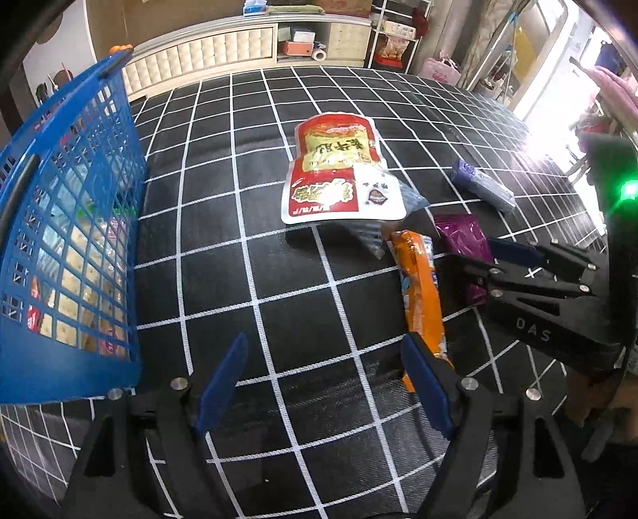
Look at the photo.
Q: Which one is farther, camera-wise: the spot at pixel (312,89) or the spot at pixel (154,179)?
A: spot at pixel (312,89)
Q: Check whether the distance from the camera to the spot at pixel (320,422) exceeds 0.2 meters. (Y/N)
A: N
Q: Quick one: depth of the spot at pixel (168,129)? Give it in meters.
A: 0.214
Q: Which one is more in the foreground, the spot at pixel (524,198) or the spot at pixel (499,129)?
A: spot at pixel (524,198)
